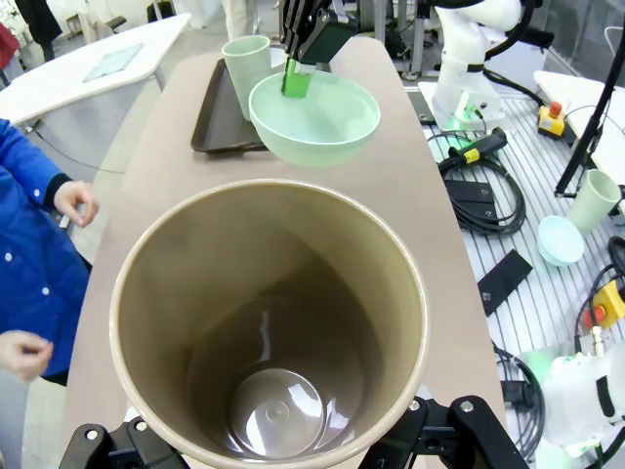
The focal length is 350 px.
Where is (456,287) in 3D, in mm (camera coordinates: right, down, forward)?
(208, 62, 453)

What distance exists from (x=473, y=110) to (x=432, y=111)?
0.386 ft

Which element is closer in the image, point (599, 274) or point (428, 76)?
point (599, 274)

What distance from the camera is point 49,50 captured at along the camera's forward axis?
10.598 ft

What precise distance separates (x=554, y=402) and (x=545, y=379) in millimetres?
62

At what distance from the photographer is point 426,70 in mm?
2352

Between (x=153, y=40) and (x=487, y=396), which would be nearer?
(x=487, y=396)

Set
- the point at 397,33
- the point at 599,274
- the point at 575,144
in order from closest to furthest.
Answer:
the point at 599,274, the point at 575,144, the point at 397,33

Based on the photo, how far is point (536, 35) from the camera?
1.639 meters

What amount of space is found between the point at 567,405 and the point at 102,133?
2970mm

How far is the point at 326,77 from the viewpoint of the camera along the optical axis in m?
0.315

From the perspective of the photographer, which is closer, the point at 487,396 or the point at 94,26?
the point at 487,396

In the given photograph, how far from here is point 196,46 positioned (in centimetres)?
295.5

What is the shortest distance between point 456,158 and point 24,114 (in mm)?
1438

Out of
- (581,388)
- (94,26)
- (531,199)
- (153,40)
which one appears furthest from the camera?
(94,26)

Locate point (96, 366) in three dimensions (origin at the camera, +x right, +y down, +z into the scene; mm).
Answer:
(-300, 179, 426)

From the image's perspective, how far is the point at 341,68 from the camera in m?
0.790

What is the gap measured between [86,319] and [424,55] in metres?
2.904

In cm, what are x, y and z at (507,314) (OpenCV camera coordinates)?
(36.8, 13.0, 56.3)

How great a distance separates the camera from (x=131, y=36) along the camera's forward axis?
3.900 ft

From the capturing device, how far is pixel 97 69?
1.038 meters

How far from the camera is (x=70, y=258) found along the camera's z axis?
0.611m

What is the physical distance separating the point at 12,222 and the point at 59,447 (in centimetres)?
145.7
